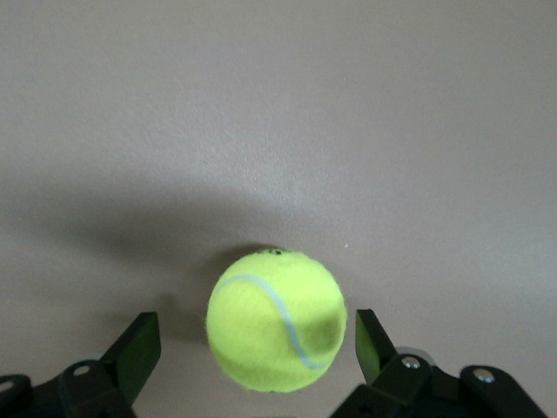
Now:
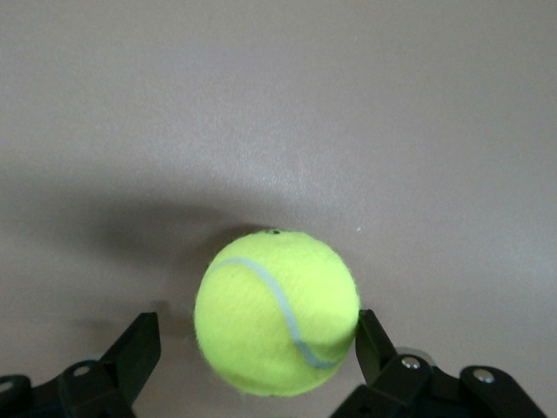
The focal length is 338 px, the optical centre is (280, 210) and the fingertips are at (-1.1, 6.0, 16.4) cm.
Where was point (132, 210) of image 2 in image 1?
[138, 214]
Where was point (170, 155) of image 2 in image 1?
[170, 164]
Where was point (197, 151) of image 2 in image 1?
[197, 161]
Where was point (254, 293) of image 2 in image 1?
[261, 306]
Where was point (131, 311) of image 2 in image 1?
[137, 303]
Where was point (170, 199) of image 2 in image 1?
[173, 206]
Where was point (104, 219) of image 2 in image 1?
[107, 220]
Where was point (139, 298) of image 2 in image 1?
[145, 291]
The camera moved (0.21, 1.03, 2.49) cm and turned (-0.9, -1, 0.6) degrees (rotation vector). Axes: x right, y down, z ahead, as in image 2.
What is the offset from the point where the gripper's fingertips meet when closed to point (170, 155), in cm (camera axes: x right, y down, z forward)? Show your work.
Same point in image 1: (170, 164)
Lens distortion: small
Corrected for the turn = (170, 164) rotated by (0.9, 1, -0.6) degrees = (176, 160)
Shift in x = 176 - 170 = 6 px, too small to triangulate
Estimated depth: about 15.7 cm
Right of the camera = (x - centre x) * depth / focal length = (170 - 280) * 15.7 / 338 = -5.1 cm
Down from the camera = (y - centre y) * depth / focal length = (155 - 210) * 15.7 / 338 = -2.6 cm
Offset = (right, down, depth) - fingertips = (-5.1, -2.6, 15.7) - (-1.1, 6.0, 16.4) = (-4.0, -8.6, -0.7) cm
Between the fingers? no
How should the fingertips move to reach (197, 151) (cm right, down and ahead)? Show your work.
Same point in image 1: (197, 161)
Lens distortion: small
Corrected for the turn = (197, 161) rotated by (0.9, 1, -0.6) degrees = (203, 157)
Shift in x = 203 - 197 = 6 px, too small to triangulate
Estimated depth: about 15.8 cm
Right of the camera = (x - centre x) * depth / focal length = (197 - 280) * 15.8 / 338 = -3.9 cm
Down from the camera = (y - centre y) * depth / focal length = (151 - 210) * 15.8 / 338 = -2.8 cm
Offset = (right, down, depth) - fingertips = (-3.9, -2.8, 15.8) - (-1.1, 6.0, 16.4) = (-2.8, -8.8, -0.6) cm
Between the fingers? no
